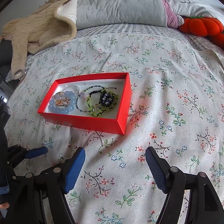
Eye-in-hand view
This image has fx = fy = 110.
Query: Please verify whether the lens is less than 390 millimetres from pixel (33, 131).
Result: yes
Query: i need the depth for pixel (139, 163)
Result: 151 millimetres
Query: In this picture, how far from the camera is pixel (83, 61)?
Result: 367 millimetres
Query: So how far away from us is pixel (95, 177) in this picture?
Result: 148 millimetres
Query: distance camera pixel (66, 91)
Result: 214 millimetres
